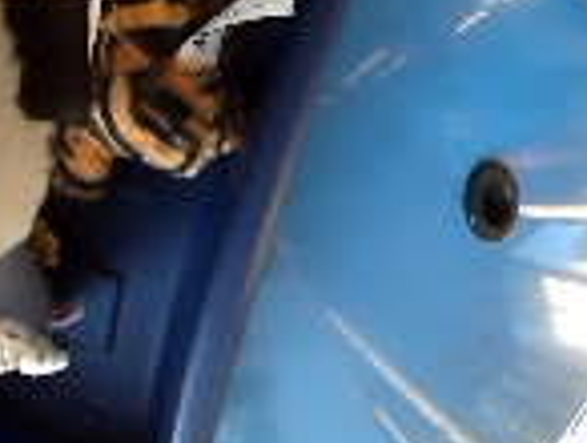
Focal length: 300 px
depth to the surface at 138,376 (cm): 16.9
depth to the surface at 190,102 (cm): 10.5
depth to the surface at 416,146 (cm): 21.2
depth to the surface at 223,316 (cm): 8.9
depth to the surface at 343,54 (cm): 19.5
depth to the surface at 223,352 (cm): 9.0
